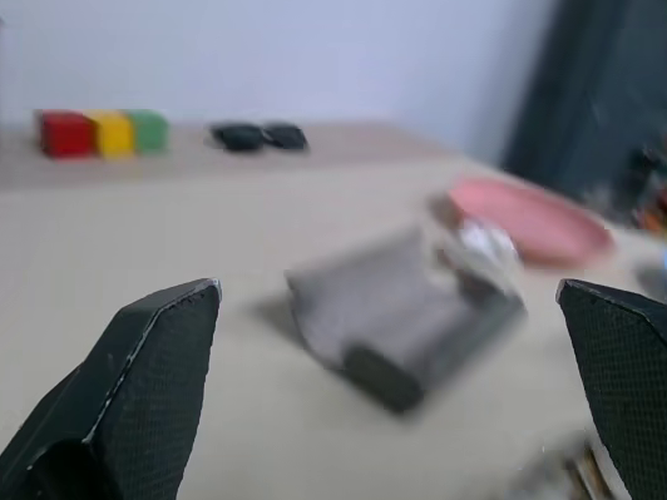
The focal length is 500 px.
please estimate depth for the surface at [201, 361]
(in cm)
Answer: 9.1 centimeters
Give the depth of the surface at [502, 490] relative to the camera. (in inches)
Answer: 9.5 inches
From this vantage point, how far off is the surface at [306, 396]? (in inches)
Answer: 10.7 inches
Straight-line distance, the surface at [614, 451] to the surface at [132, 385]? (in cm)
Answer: 7.7 centimeters
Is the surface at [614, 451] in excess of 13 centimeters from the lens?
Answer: no
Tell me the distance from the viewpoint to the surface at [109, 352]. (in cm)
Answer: 6.7 centimeters
